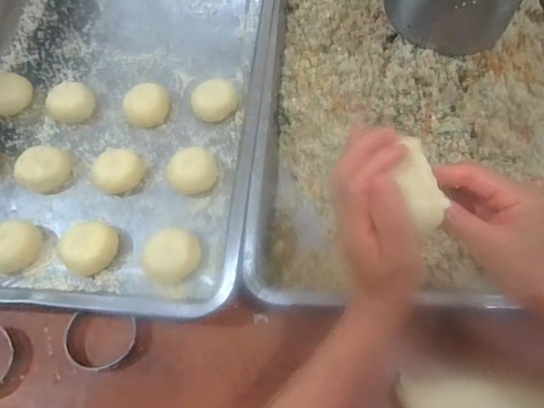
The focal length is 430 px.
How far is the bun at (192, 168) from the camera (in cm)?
48.3
